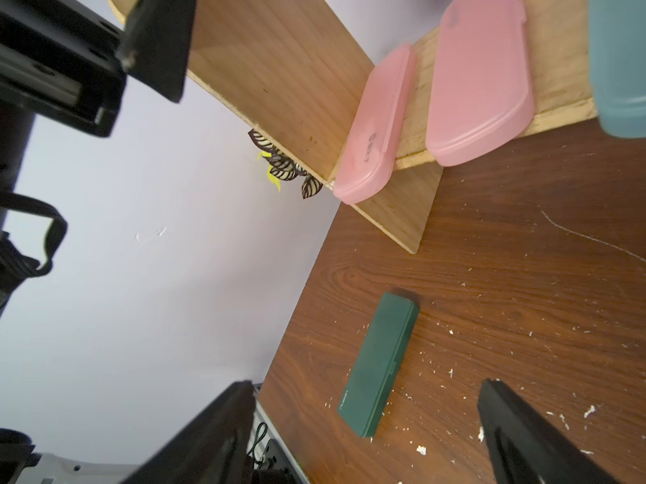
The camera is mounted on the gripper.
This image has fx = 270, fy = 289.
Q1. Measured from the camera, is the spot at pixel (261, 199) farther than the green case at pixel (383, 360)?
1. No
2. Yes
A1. 2. Yes

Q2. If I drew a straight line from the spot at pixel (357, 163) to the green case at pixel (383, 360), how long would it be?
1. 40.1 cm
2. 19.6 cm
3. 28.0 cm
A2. 3. 28.0 cm

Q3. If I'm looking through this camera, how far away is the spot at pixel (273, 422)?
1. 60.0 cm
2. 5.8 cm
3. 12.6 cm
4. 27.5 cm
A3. 1. 60.0 cm

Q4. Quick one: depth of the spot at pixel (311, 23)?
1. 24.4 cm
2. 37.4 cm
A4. 2. 37.4 cm

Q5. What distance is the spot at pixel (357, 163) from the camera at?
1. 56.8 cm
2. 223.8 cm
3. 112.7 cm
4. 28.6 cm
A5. 4. 28.6 cm

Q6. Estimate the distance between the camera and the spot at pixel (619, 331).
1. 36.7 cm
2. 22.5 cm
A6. 2. 22.5 cm

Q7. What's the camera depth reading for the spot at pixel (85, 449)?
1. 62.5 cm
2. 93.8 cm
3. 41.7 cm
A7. 1. 62.5 cm

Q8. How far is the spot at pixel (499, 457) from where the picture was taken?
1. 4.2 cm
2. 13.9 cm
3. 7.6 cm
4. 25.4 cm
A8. 3. 7.6 cm

